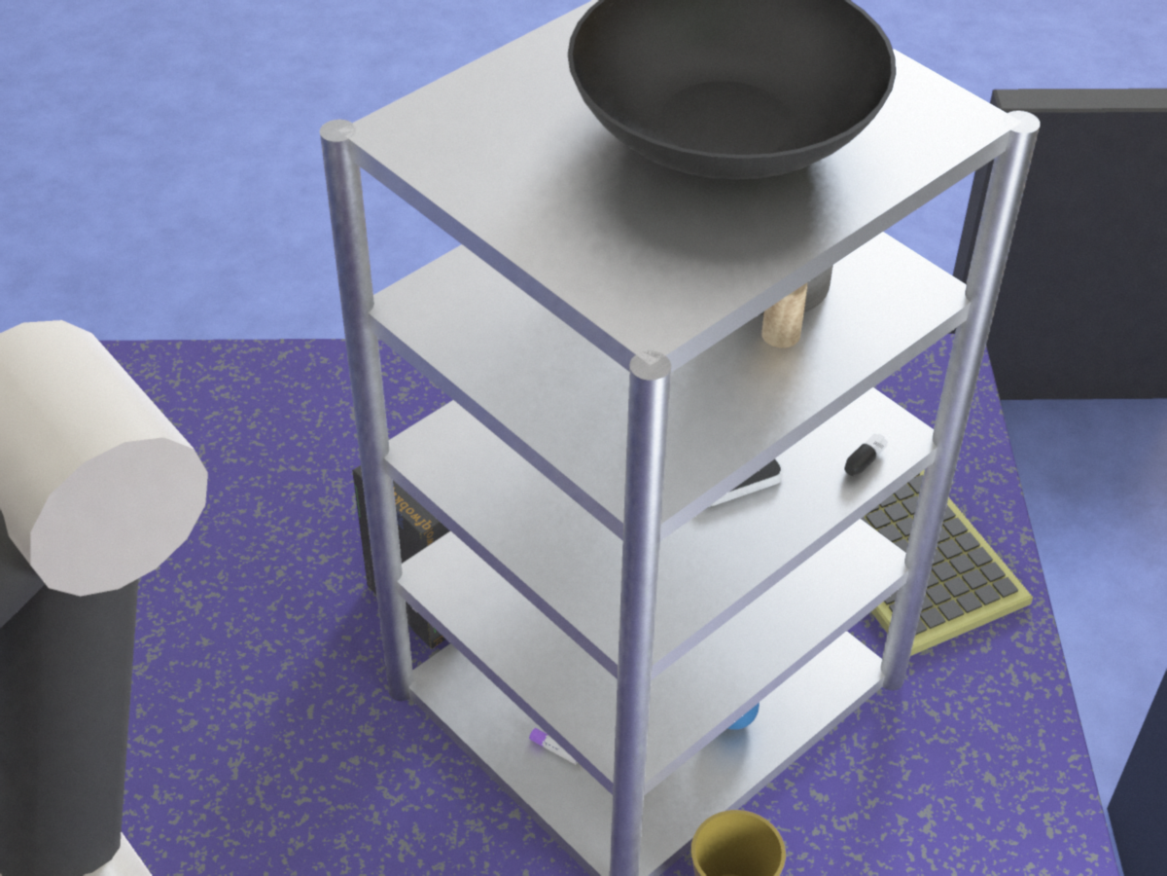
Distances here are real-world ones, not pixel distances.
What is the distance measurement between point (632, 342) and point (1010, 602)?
715mm

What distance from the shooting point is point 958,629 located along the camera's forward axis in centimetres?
151.3

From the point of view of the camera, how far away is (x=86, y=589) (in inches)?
37.50

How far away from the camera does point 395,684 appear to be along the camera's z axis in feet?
4.773

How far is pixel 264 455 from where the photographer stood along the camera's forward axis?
1.659 m

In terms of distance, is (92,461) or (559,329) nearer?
(92,461)

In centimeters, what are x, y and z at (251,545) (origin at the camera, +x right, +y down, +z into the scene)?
(-29.7, 9.6, 158.4)

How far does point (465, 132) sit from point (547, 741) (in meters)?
0.558

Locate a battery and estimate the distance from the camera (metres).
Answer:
(549,744), 1.414 metres

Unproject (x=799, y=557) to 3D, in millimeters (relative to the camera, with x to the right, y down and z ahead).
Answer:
(147, 81, 1205)

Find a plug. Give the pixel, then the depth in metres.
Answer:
[865, 455], 1.243 metres

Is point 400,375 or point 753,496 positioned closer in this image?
point 753,496

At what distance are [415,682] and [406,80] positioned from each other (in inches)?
93.24

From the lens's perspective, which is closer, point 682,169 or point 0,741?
point 682,169

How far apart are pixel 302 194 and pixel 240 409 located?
1746 mm

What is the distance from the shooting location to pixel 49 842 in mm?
1107

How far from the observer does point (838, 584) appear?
1.361m

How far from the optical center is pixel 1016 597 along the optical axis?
1.534 meters

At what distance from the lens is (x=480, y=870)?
1.365 metres
